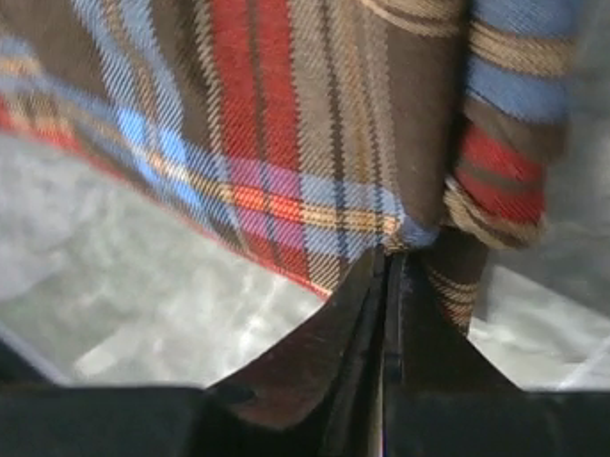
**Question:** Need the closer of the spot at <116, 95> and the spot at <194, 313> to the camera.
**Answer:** spot at <116, 95>

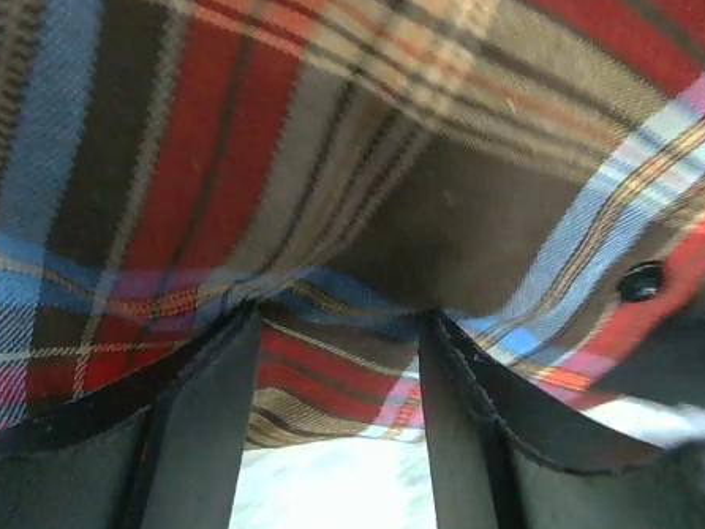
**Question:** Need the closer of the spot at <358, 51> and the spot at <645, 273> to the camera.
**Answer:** spot at <358, 51>

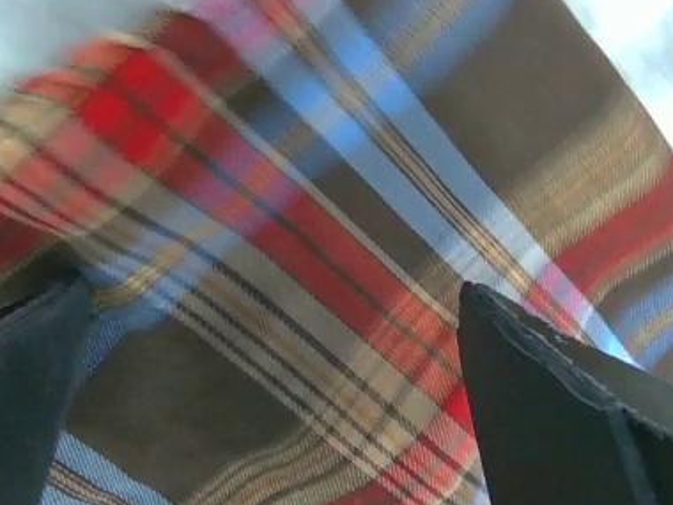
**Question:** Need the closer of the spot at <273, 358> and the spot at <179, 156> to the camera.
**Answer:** spot at <179, 156>

